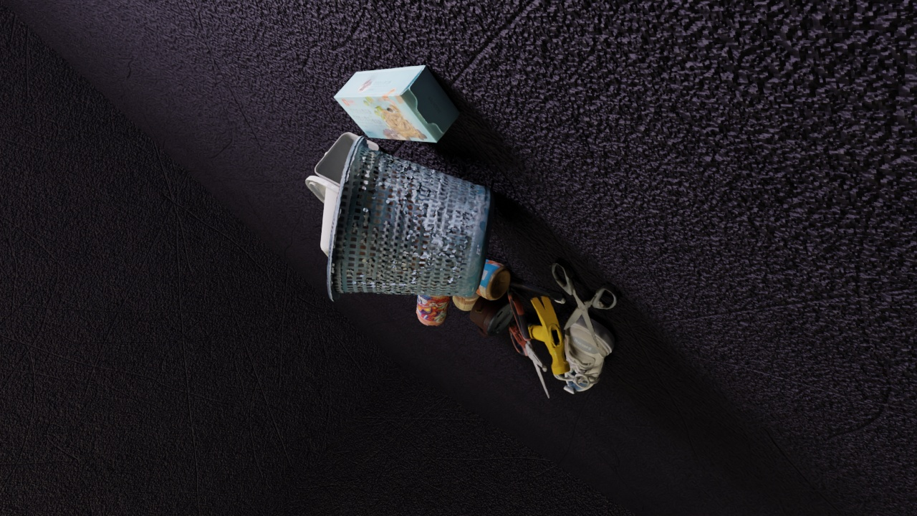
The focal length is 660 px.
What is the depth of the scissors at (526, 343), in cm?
117.7
